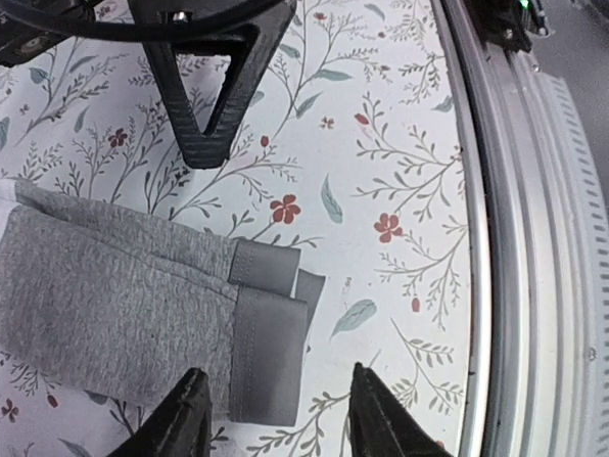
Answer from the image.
Euclidean distance to the grey fabric at <272, 321> from fingertips: 55 mm
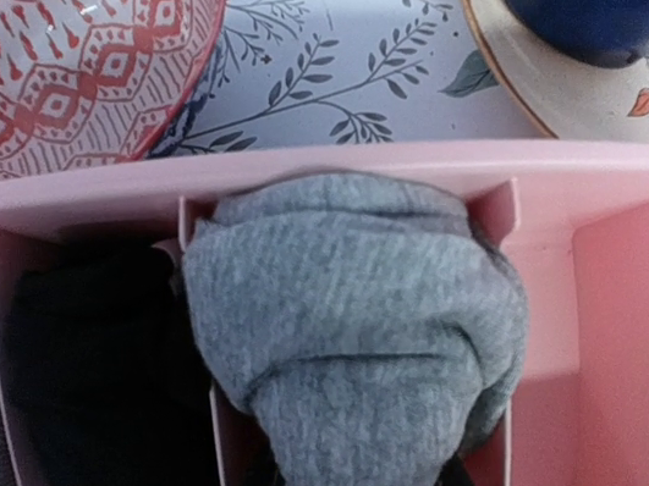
Euclidean distance to the grey cloth at <356, 321> from fingertips: 49 mm
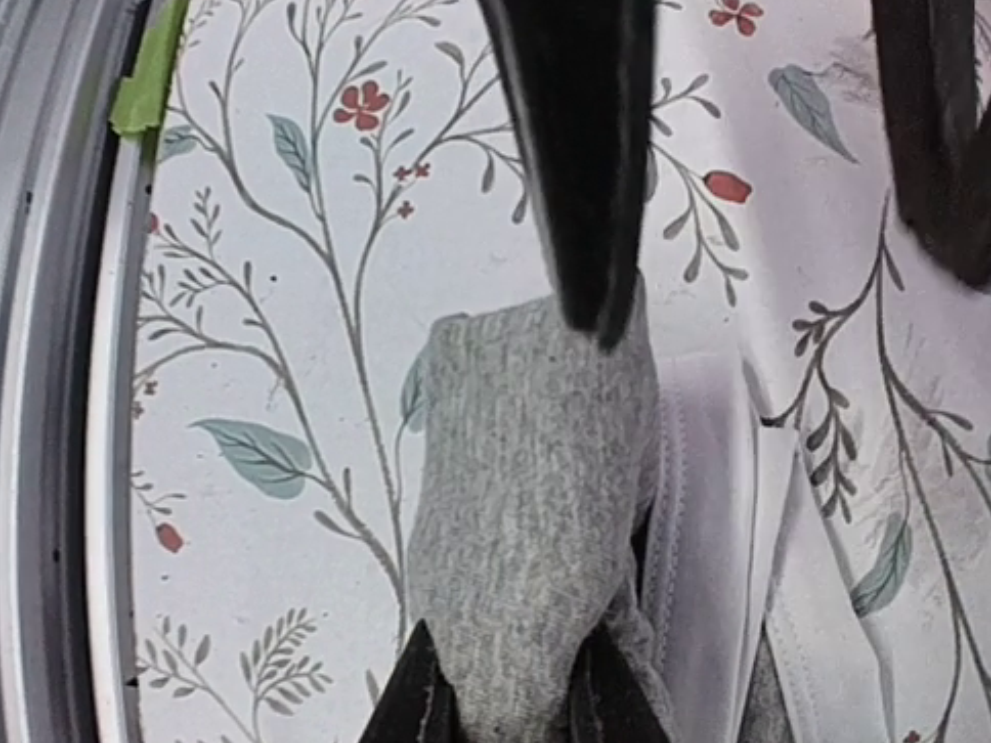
Euclidean distance to the grey cloth at <543, 422> from fingertips: 37 mm
